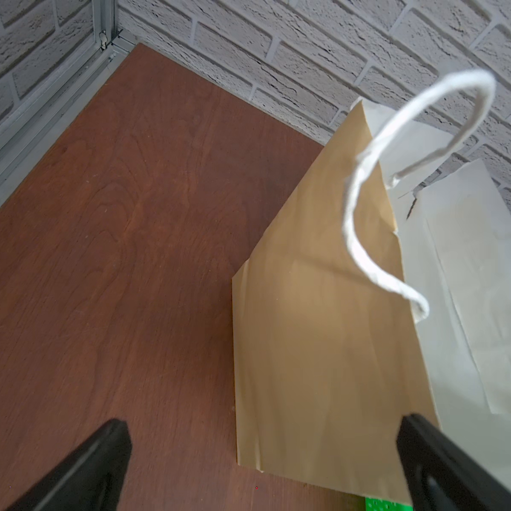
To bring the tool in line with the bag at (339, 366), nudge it right.
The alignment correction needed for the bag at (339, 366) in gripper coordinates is 4 cm right and 4 cm down.
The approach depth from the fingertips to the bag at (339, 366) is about 6 cm.
